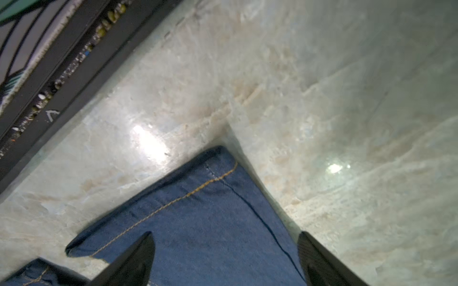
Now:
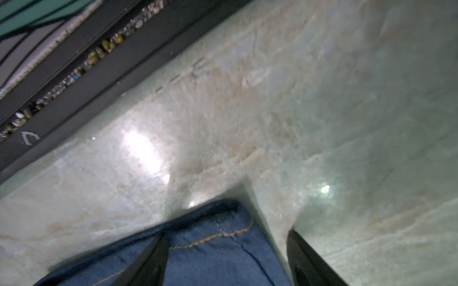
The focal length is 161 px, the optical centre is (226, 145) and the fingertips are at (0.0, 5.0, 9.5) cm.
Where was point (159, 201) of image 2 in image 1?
[175, 149]
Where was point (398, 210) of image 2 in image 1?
[395, 135]
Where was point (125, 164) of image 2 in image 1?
[143, 115]
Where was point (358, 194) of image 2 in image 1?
[356, 122]
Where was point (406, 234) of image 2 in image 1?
[404, 161]
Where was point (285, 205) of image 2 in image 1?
[288, 142]
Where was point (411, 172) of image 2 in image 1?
[406, 93]
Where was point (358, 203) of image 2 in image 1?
[357, 133]
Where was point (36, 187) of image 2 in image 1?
[70, 146]
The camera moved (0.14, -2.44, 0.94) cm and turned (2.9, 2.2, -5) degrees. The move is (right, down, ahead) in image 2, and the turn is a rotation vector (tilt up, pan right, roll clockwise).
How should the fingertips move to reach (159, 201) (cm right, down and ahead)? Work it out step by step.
Same point in image 1: (175, 149)
Lens distortion: small
With the camera's turn undone = (175, 149) rotated by (-2.9, -2.2, 5) degrees = (167, 152)
Shift in y = 152 − 201 = -49 px
Pixels from centre = 152 − 145 = 7 px
Depth = (focal length × move down − pixels from centre × move ahead) ÷ shift = (161 × (-2.44) − 7 × 0.94) ÷ (-49) = (-392.84 − 6.58) ÷ (-49) = -399.42 ÷ (-49) = 8.2 cm
Right of the camera = (x − centre x) × depth ÷ focal length = (159 − 226) × 8.2 ÷ 161 = -3.4 cm
Down from the camera = (y − centre y) × depth ÷ focal length = (201 − 145) × 8.2 ÷ 161 = 2.9 cm
From the fingertips = (right, down, depth) − fingertips = (-3.4, 2.9, 8.2) − (0.0, 5.0, 9.5) = (-3.4, -2.1, -1.3) cm
Between the fingers? no
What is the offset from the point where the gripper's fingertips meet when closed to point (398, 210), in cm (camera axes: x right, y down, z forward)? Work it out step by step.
Same point in image 1: (395, 135)
Lens distortion: small, but non-square pixels can throw off triangulation
Estimated depth ≈ 8.3 cm
Right of the camera ≈ 9.0 cm
Down from the camera ≈ 3.1 cm
From the fingertips = (right, down, depth) − fingertips = (9.0, 3.1, 8.3) − (0.0, 5.0, 9.5) = (9.0, -1.9, -1.2) cm
Between the fingers? no
